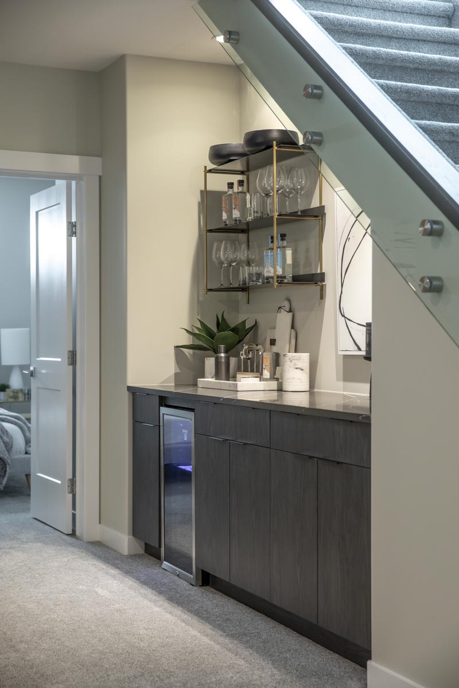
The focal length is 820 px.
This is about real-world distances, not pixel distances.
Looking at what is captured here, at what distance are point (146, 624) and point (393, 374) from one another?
158 centimetres

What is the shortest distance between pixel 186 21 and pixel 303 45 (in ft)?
6.54

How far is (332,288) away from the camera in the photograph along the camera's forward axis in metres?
3.97

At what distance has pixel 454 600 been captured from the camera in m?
2.40

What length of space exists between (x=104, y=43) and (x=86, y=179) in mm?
814

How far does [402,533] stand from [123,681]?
3.64 feet

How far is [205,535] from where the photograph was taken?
3.82 m

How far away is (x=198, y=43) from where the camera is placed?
4.38 meters

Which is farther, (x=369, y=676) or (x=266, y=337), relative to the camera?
(x=266, y=337)

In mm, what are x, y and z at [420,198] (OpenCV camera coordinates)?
(388, -296, 1656)

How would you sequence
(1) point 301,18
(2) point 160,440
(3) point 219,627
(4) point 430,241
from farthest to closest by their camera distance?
(2) point 160,440 > (3) point 219,627 > (1) point 301,18 > (4) point 430,241

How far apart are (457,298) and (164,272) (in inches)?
128

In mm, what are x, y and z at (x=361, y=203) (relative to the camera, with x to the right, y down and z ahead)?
(325, -348, 2014)

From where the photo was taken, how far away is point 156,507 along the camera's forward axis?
4309 millimetres

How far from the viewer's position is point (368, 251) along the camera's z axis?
367 centimetres

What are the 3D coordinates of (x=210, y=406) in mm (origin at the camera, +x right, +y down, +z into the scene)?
(-86, 288, 3773)

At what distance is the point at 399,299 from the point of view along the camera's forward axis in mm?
2623

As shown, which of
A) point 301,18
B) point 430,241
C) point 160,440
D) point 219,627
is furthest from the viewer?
point 160,440

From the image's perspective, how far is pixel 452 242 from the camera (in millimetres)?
1552

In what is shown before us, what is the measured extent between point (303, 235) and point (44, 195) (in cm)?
198

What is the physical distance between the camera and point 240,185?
174 inches

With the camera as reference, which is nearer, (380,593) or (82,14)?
(380,593)
